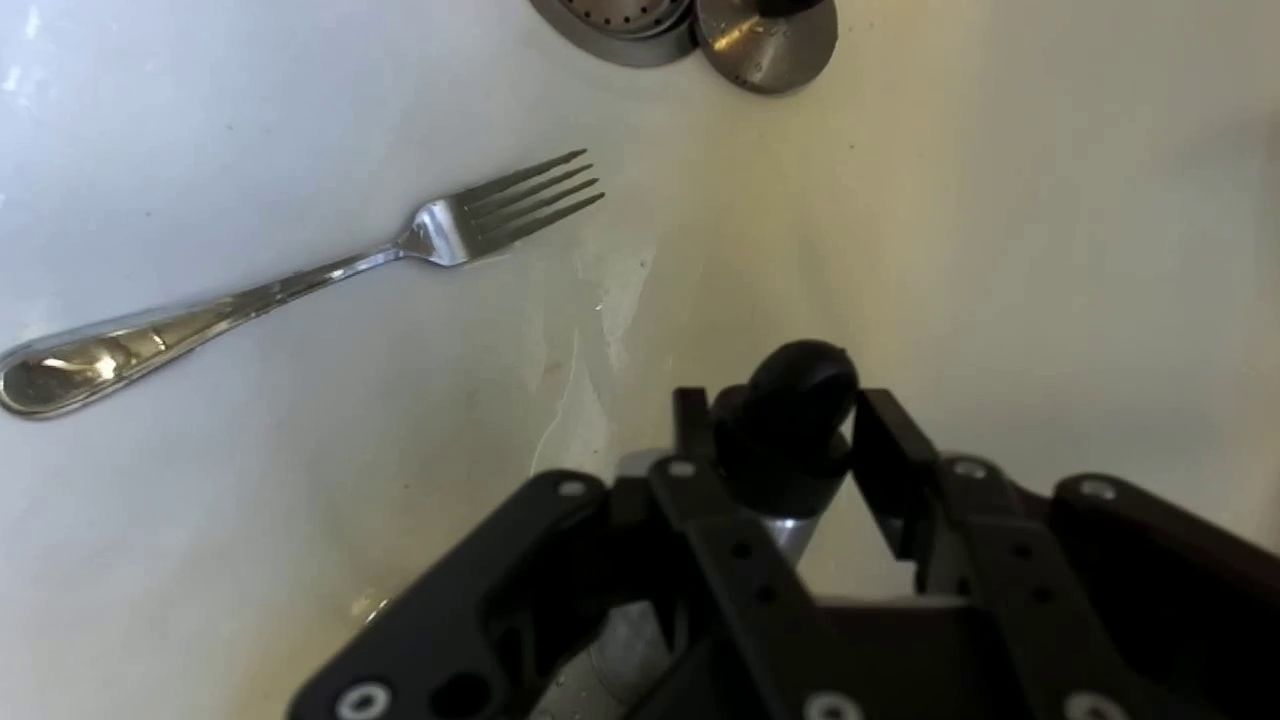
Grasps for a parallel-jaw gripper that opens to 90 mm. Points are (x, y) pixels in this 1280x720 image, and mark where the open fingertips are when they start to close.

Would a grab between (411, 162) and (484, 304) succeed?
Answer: Yes

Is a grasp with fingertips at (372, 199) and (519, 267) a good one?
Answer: No

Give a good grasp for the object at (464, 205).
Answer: [[507, 120], [563, 275]]

